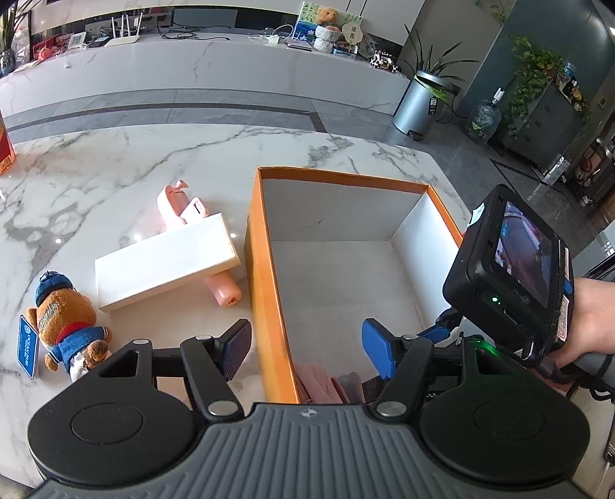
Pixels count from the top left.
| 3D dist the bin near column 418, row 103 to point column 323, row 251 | 161.3 centimetres. |
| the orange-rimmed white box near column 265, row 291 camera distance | 21.0 centimetres. |
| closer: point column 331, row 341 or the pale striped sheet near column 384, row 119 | Not in the image. |
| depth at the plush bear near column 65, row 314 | 18.6 centimetres. |
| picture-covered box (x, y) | Can't see any picture-covered box. |
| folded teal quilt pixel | Not in view. |
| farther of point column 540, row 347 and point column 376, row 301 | Point column 376, row 301. |
